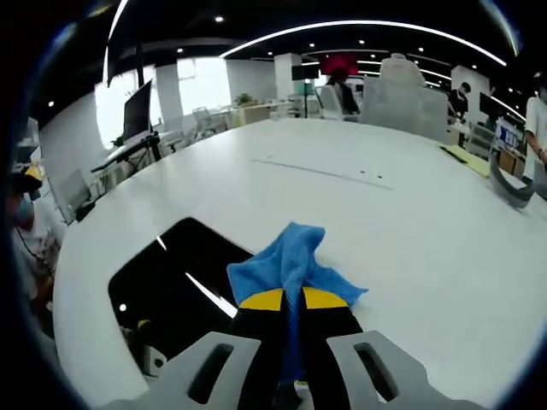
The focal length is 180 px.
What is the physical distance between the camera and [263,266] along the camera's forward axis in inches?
5.38

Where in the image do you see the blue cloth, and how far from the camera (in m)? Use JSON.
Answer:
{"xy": [290, 260], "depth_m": 0.125}

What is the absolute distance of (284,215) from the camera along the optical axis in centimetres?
21.7

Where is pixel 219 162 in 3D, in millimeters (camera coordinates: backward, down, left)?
(-407, -115, 160)

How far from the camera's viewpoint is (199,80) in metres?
3.53

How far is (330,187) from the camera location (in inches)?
10.35

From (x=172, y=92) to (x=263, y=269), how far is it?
16.656ft

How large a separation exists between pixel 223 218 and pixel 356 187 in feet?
0.65

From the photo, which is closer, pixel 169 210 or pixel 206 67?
pixel 169 210

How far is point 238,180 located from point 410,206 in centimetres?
28.0

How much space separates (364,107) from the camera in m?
0.72

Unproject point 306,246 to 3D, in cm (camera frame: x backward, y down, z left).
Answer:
(-13.3, 2.7, -1.6)

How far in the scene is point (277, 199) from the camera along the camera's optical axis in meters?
0.25

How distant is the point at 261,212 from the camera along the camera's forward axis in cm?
22.6

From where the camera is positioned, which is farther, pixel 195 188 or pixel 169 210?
pixel 195 188

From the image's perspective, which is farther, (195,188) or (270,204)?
(195,188)

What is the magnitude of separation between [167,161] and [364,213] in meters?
0.64

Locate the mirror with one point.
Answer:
(176, 282)

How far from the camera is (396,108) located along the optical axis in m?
0.64
